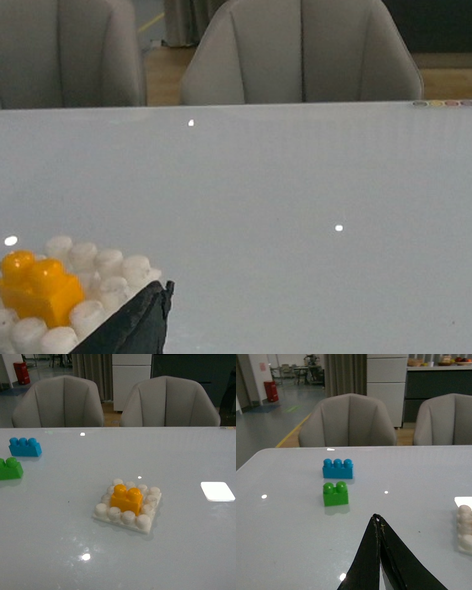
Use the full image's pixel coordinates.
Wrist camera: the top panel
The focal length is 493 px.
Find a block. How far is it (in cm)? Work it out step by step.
Pixel: (36, 286)
Opposite edges: (0, 276), (80, 302)
Apparent span = √((80 − 0)² + (302 − 276)²) = 84 px
Physical span ≈ 6.6 cm
Distance from the camera = focal length × physical span ÷ apparent span = 493 × 6.6 ÷ 84 = 38.7 cm
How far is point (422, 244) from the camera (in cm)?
53.2
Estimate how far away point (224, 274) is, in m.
0.496
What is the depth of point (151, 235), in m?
0.558
